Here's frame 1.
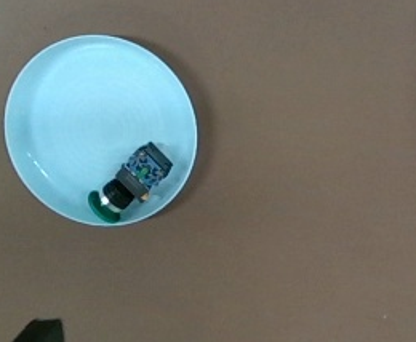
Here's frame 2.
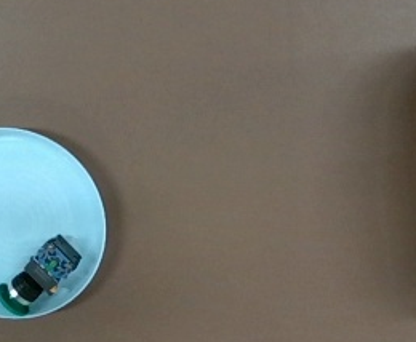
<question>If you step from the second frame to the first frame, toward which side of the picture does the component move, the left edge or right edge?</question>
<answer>right edge</answer>
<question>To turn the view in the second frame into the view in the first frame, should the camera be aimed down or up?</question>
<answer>down</answer>
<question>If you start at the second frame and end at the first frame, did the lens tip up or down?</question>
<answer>down</answer>
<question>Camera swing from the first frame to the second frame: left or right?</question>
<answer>right</answer>
